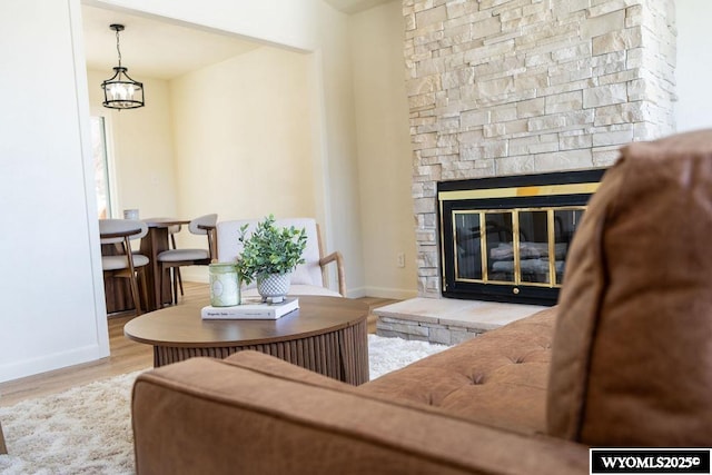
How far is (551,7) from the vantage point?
3268 millimetres

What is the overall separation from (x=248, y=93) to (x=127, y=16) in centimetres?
156

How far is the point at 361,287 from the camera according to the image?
5.12 meters

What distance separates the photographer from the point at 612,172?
1.82 ft

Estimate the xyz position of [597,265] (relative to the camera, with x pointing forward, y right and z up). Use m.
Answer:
(0.54, 0.23, -0.03)

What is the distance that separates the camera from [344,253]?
4.97 metres

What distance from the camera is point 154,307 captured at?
5125mm

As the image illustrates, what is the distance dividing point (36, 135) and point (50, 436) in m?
1.76

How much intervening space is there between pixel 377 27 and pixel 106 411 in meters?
3.74

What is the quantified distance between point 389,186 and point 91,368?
2728 mm

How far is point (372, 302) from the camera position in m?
4.80

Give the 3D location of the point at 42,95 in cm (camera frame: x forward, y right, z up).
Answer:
(317, -175, 80)

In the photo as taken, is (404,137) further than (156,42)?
No

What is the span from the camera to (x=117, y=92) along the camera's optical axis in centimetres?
504

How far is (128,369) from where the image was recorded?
10.2 feet

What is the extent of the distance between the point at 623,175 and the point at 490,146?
125 inches

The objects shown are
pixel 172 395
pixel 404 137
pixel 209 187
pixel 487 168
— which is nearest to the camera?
pixel 172 395

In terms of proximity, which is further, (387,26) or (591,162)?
(387,26)

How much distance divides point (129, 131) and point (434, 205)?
460 centimetres

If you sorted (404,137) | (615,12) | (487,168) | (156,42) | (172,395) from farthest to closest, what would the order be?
(156,42), (404,137), (487,168), (615,12), (172,395)

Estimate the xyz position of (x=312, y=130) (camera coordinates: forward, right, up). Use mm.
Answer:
(4875, -379, 920)

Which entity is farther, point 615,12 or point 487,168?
point 487,168

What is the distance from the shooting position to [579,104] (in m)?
3.20
